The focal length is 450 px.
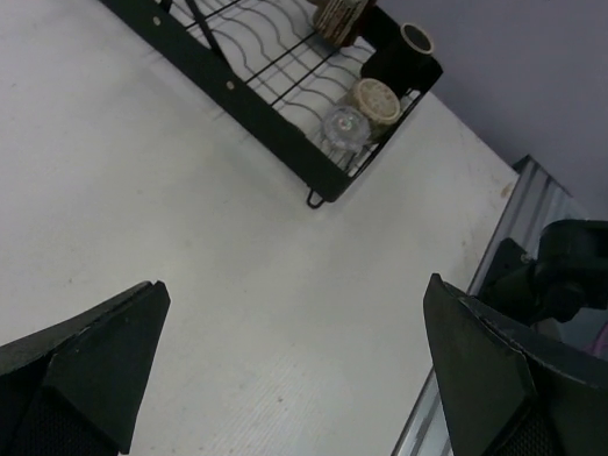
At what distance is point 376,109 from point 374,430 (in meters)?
0.336

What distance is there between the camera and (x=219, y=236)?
0.433 meters

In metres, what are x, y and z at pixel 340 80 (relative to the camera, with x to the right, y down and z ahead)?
(0.048, -0.195, 0.602)

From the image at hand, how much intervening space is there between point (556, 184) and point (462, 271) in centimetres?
30.4

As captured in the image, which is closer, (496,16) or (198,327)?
(198,327)

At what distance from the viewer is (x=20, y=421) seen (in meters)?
0.078

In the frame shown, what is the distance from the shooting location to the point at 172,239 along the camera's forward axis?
16.25 inches

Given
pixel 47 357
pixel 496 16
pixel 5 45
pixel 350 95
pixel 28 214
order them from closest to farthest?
pixel 47 357 → pixel 28 214 → pixel 5 45 → pixel 350 95 → pixel 496 16

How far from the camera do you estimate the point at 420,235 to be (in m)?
0.549

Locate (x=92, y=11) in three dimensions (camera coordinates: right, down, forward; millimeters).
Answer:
(-225, -231, 487)

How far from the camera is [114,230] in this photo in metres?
0.393

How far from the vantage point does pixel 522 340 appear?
92 mm

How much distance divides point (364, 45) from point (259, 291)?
16.28 inches

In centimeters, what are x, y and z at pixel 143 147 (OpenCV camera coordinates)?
(-15.5, -7.8, 44.1)

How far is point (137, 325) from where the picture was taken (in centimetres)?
12.9

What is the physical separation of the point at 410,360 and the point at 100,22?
482 mm

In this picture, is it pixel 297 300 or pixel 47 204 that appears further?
pixel 297 300

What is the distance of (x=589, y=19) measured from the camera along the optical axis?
0.574 metres

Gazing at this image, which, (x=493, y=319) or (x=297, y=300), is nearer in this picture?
(x=493, y=319)

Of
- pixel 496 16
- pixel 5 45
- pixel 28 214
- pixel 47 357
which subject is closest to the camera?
pixel 47 357

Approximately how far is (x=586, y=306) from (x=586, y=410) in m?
0.438

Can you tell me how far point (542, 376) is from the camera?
79mm

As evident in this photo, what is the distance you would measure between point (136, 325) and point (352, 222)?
398 millimetres
